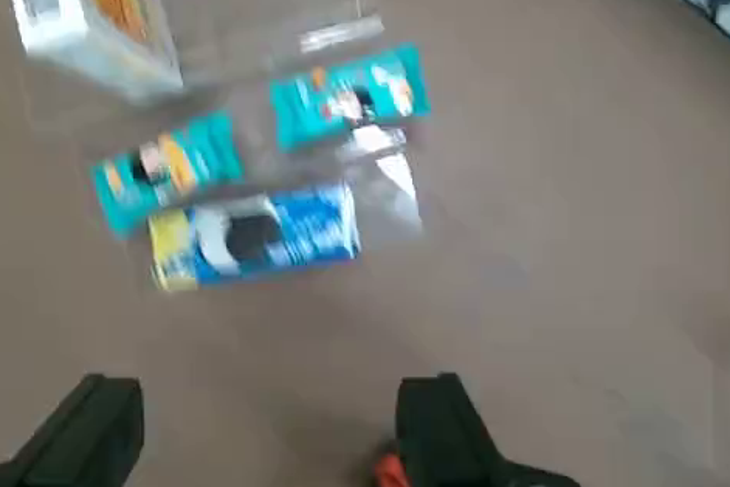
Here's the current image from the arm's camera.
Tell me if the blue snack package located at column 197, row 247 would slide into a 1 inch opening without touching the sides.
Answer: no
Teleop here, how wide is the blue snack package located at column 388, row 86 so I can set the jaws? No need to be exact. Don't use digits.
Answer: two inches
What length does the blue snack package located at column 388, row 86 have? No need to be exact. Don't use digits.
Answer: five inches
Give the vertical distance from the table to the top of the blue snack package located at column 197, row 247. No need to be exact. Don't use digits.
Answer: three inches
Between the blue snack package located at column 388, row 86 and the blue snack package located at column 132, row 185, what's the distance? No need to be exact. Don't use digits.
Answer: nine inches
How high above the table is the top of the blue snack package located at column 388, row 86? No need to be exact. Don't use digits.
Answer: five inches
